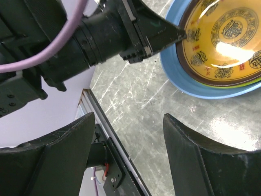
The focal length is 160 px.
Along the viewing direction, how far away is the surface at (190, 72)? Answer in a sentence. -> The range from the camera to the surface at (190, 72) is 247 millimeters.
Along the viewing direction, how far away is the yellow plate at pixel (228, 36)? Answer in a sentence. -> The range from the camera to the yellow plate at pixel (228, 36) is 211 millimeters.
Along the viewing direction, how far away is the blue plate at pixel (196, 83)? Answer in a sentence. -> The range from the camera to the blue plate at pixel (196, 83) is 245 millimeters.
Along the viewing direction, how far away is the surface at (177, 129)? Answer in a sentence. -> The range from the camera to the surface at (177, 129) is 100 millimeters.
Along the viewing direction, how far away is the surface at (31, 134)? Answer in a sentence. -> The range from the camera to the surface at (31, 134) is 645 millimeters.
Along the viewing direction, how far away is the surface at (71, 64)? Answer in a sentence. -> The range from the camera to the surface at (71, 64) is 183 millimeters.
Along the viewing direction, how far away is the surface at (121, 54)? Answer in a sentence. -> Seen from the camera, the surface at (121, 54) lies at a depth of 245 millimeters.
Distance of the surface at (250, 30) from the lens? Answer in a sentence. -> The surface at (250, 30) lies at roughly 192 millimeters from the camera.
